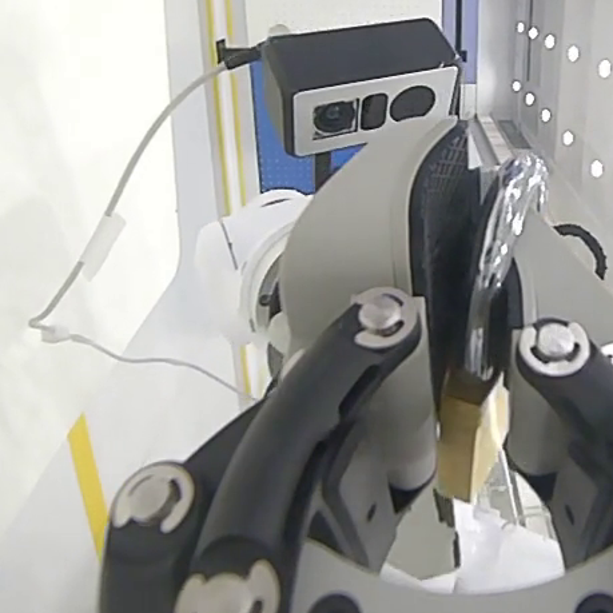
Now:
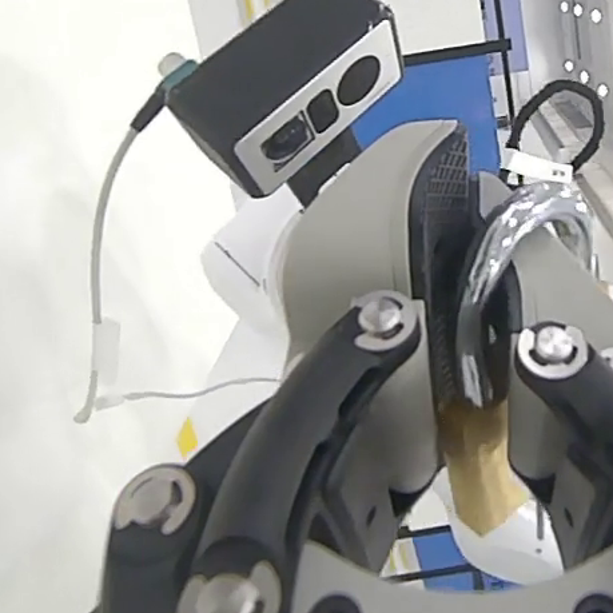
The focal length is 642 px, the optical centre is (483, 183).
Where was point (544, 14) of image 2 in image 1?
[499, 31]
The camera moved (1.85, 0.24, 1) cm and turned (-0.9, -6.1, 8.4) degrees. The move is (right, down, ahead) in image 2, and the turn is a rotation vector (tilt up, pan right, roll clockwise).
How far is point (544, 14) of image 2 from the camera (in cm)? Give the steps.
Same point in image 1: (499, 31)
Lens distortion: small
With the camera's turn undone = (499, 31) rotated by (0.9, 6.1, -8.4) degrees = (544, 14)
Shift in x = 544 - 544 = 0 px, too small to triangulate
Depth: about 918.3 cm
